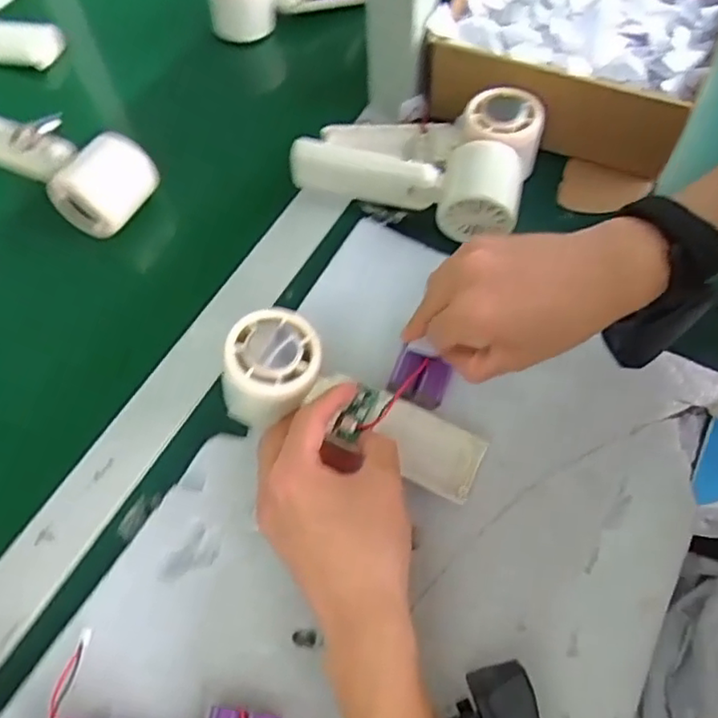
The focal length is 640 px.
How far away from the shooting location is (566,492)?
1.230 ft

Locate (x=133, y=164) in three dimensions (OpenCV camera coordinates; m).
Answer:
(-0.169, -0.146, 0.480)

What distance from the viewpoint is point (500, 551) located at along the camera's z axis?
36.3cm

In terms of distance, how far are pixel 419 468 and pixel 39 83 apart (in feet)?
1.716

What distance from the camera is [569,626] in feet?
1.126

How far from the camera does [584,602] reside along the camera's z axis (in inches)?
13.72

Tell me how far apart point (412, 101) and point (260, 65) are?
7.81 inches

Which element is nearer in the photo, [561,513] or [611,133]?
[561,513]

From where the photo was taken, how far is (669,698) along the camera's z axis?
41.2 centimetres

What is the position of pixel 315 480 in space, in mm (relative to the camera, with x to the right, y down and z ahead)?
(-21, 60, 314)

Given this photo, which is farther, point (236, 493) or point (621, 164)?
point (621, 164)

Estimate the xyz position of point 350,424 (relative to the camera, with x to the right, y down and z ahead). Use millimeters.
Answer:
(-5, 39, 374)

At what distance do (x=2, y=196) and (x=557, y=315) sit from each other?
46.1 centimetres

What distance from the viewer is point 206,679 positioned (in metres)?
0.337

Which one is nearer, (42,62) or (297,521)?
(297,521)

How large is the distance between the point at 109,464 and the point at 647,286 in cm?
33.6

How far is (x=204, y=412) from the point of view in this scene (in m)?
0.403

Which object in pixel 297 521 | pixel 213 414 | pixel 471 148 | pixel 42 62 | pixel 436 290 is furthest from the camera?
pixel 42 62

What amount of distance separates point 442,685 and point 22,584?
243 mm

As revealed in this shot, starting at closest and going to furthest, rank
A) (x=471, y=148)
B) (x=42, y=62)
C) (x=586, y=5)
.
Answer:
(x=471, y=148)
(x=586, y=5)
(x=42, y=62)

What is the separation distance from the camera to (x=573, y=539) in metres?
0.363

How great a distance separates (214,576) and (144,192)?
29.0cm

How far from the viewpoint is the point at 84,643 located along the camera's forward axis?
34.2 centimetres
